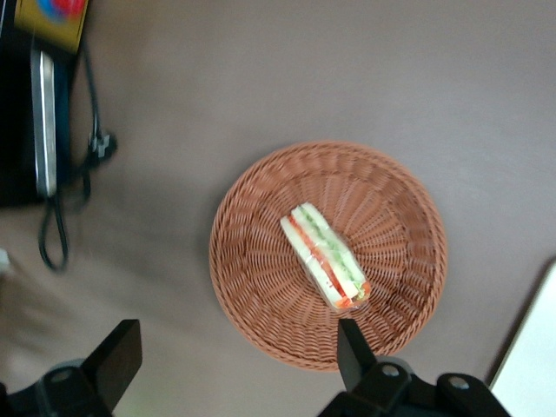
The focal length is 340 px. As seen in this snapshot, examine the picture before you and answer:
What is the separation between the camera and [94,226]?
507 millimetres

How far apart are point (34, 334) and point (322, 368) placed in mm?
471

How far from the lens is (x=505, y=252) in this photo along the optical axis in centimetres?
44.5

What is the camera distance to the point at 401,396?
0.095 metres

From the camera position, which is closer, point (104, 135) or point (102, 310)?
point (104, 135)

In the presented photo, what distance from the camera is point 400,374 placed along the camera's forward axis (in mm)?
102

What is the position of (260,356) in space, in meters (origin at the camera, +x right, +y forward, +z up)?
(-0.031, 0.508, -0.217)

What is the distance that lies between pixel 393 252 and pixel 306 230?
0.126 meters

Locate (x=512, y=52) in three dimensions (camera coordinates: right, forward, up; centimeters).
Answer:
(28.3, 41.0, 19.6)

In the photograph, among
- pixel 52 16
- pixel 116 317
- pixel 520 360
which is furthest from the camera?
pixel 116 317

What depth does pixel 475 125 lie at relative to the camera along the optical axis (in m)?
0.427

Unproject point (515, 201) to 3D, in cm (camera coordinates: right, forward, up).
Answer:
(30.5, 43.4, 1.5)

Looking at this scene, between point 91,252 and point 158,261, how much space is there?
0.355 feet

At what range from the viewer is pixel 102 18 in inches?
18.16

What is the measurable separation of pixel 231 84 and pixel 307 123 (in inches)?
4.54

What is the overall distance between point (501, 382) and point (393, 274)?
21.8cm

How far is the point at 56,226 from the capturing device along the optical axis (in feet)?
1.678

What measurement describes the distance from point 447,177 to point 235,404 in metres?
0.459

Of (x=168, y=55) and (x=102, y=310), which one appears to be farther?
(x=102, y=310)

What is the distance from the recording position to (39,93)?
37.2 cm

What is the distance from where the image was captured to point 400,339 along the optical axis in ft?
1.383

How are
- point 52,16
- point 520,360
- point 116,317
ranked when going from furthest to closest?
point 116,317
point 520,360
point 52,16

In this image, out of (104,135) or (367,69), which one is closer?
(367,69)
